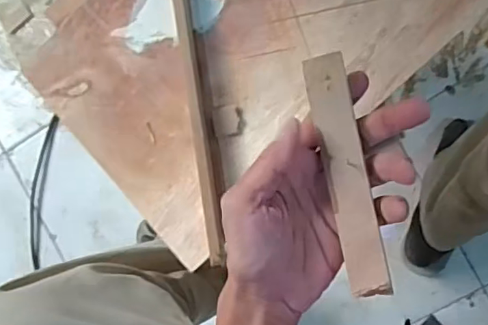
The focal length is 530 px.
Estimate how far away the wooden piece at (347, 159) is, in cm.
31.0
